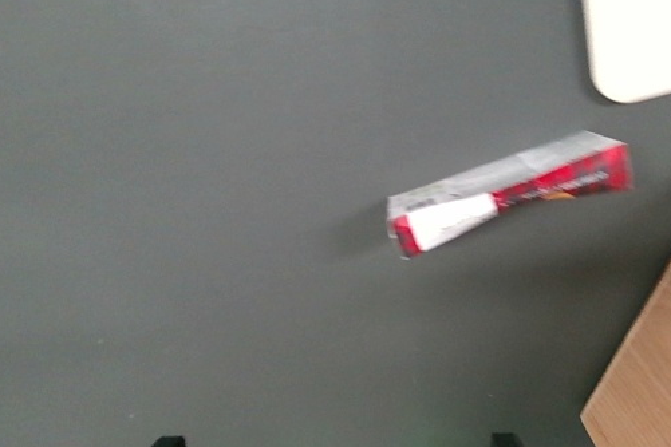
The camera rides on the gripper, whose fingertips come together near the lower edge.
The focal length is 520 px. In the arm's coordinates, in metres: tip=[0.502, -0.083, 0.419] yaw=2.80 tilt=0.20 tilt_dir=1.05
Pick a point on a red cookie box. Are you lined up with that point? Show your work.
Red cookie box: pixel (510, 193)
Going straight down, the gripper lands at: (373, 184)
Error right in the image ~ 0.121 m
Error up in the image ~ 0.013 m
Image right, in the arm's axes = (cos(yaw), sin(yaw)) = (cos(2.80), sin(2.80)) = (-0.942, 0.335)
Image up, in the arm's axes = (-sin(yaw), cos(yaw)) = (-0.335, -0.942)
Move = error right * image right + error up * image up = 0.121 * (-0.942, 0.335) + 0.013 * (-0.335, -0.942) = (-0.118, 0.028) m
Goal = tip + move = (0.502, -0.083) + (-0.118, 0.028) = (0.384, -0.055) m
Length of the move = sqrt((-0.118)**2 + 0.028**2) = 0.121 m
Lined up (within 0.02 m)? 0.121 >= 0.02, so no
